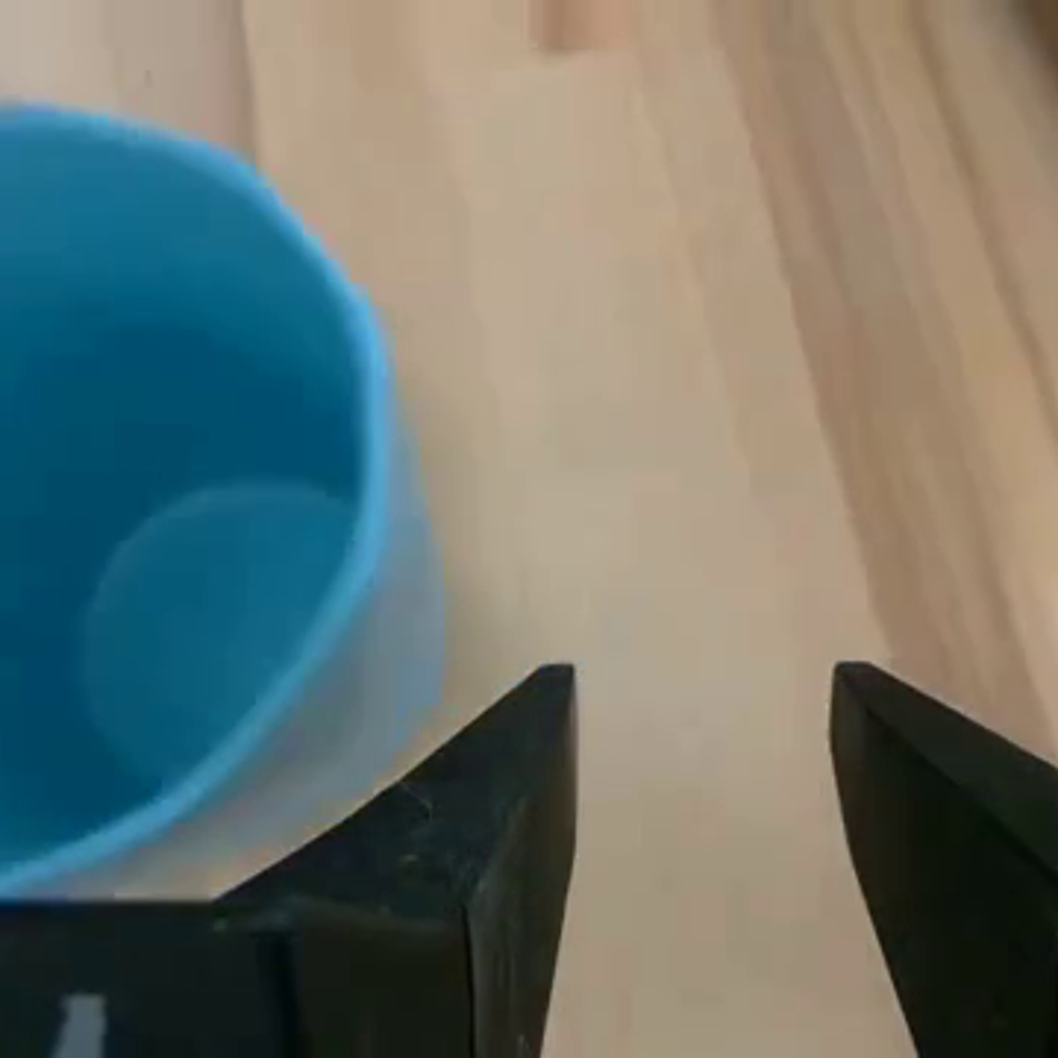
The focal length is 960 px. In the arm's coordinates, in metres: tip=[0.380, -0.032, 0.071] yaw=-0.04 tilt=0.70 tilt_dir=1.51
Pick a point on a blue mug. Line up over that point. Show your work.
Blue mug: at (66, 577)
Going straight down, the gripper lands at: (668, 767)
Offset right in the image ≈ -0.110 m
Offset up in the image ≈ 0.030 m
Image right, in the arm's axes = (cos(yaw), sin(yaw)) = (cos(-0.04), sin(-0.04)) = (0.999, -0.040)
Image up, in the arm's axes = (-sin(yaw), cos(yaw)) = (0.040, 0.999)
Move = offset right * image right + offset up * image up = -0.110 * (0.999, -0.040) + 0.030 * (0.040, 0.999) = (-0.109, 0.034) m
New position = tip + move = (0.380, -0.032) + (-0.109, 0.034) = (0.271, 0.002) m
Length of the move = sqrt((-0.109)^2 + 0.034^2) = 0.114 m
Lined up before the move (within 0.02 m)? 0.114 >= 0.02, so no
